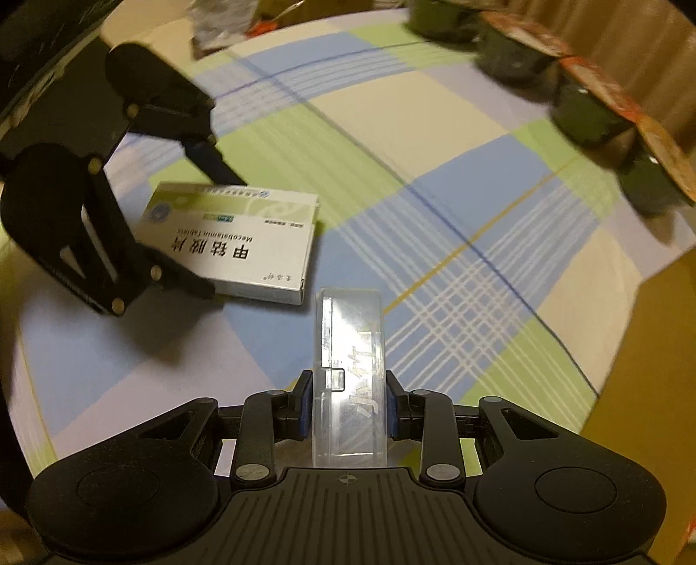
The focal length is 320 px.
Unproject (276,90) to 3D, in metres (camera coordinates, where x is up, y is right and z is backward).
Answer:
(0.220, -0.072, -0.281)

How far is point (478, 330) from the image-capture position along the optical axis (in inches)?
7.99

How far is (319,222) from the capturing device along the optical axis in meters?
0.222

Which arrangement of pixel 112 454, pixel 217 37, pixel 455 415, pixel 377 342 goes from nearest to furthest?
pixel 112 454 < pixel 455 415 < pixel 377 342 < pixel 217 37

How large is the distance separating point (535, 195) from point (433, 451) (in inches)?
11.21

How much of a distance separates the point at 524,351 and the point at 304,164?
216mm

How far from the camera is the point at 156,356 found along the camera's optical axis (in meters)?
0.175

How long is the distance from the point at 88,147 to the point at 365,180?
195 millimetres

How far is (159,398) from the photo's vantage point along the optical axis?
6.53 inches

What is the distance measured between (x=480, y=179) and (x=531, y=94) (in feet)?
0.864

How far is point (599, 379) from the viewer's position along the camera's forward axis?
197mm

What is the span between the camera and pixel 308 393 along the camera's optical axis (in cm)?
11.2

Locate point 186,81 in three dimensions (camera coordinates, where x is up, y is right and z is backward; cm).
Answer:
(13.1, -9.4, -14.3)

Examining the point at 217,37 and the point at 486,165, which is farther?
the point at 217,37

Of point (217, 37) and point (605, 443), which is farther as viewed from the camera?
point (217, 37)

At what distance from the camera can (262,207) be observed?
7.47 inches

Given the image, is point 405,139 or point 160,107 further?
point 405,139

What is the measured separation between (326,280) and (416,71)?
31.2cm

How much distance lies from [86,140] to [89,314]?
0.433ft

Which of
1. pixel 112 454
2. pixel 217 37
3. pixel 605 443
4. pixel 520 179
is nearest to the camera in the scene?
pixel 112 454

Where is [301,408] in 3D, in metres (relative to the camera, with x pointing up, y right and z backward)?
(-0.033, -0.014, -0.098)

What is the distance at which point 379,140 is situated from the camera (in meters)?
0.262

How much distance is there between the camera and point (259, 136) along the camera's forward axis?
0.825 feet
